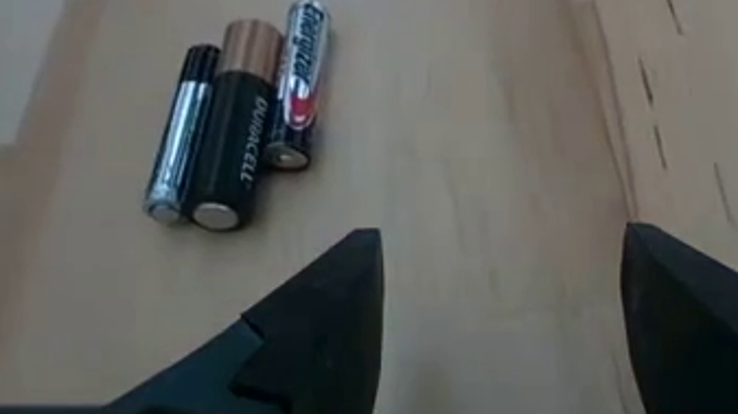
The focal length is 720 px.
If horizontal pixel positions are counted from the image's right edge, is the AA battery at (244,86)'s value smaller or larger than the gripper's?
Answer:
larger
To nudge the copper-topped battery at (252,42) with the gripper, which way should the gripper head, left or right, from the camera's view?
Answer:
left
